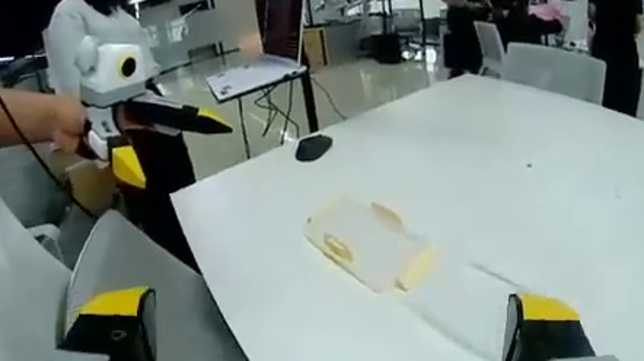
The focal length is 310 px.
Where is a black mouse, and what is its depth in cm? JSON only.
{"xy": [313, 147], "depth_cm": 69.7}
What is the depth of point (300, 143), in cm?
71.4
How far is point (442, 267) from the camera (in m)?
0.36
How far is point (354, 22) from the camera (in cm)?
514.1
